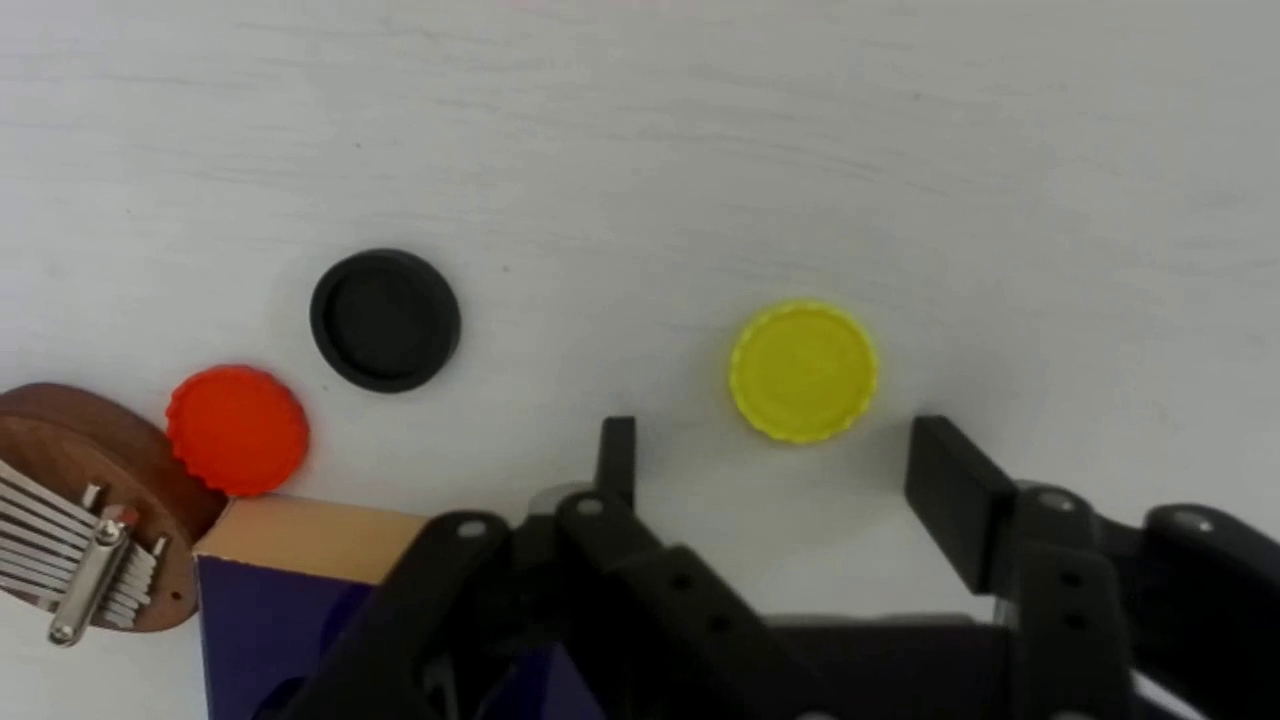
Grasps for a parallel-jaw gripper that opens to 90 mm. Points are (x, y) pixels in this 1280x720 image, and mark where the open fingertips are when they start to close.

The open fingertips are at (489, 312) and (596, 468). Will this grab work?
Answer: No

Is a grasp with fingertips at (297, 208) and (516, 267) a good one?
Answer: No

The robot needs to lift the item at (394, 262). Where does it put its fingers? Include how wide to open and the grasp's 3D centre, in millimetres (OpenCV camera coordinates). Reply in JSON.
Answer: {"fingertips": [[313, 217], [458, 416]], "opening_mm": 54, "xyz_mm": [-58, -10, 166]}

